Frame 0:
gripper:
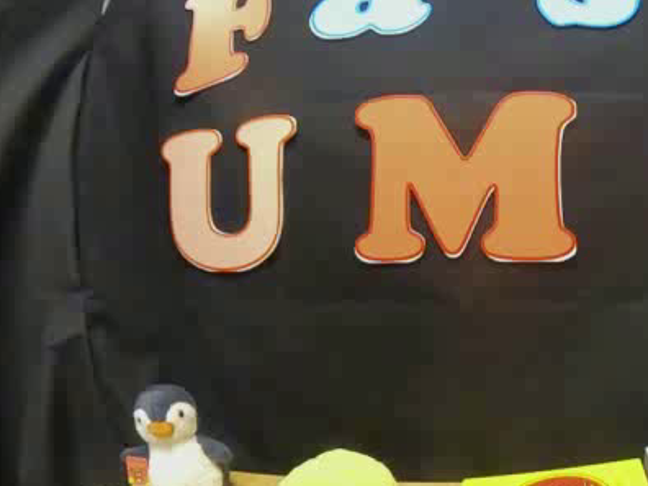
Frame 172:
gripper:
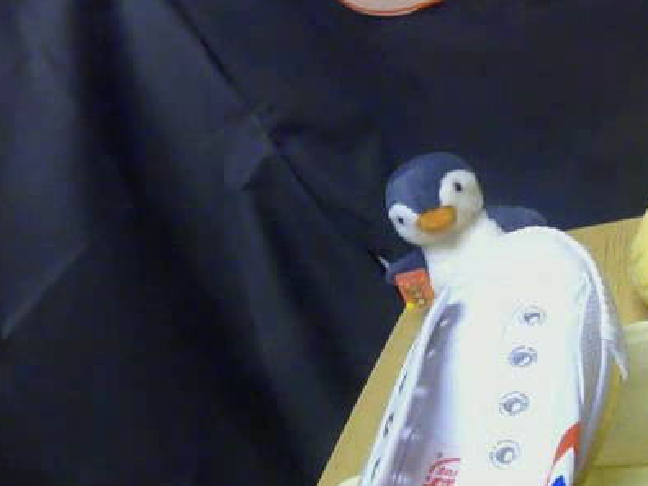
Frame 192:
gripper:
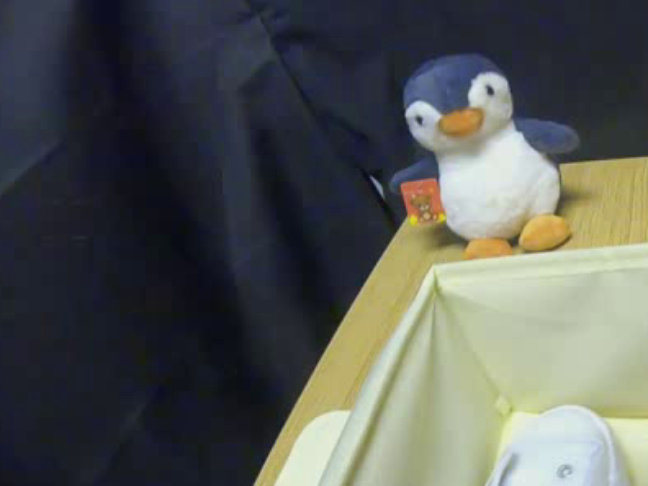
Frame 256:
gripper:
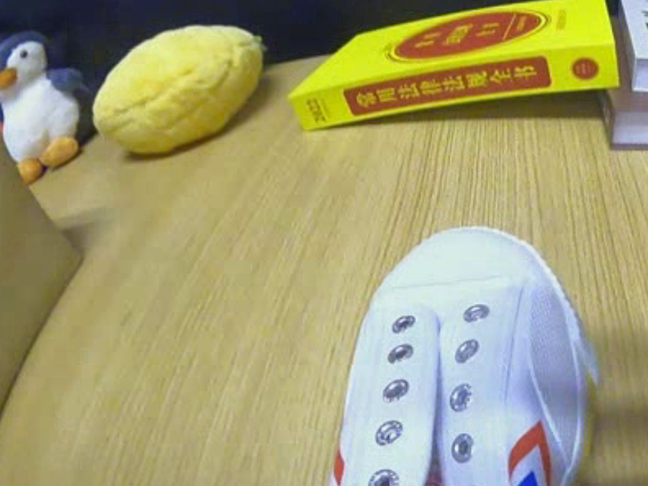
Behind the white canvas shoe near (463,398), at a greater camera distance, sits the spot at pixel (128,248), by 259 millimetres.
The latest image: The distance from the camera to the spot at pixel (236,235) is 368 millimetres.
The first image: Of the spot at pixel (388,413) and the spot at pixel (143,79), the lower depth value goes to the spot at pixel (388,413).
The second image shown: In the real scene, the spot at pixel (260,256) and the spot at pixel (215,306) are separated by 125 millimetres, point to point.
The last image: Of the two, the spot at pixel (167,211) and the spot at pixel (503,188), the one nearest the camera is the spot at pixel (503,188).
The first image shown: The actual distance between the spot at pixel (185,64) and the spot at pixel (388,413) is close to 914 millimetres.
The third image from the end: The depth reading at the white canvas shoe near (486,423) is 151 millimetres.
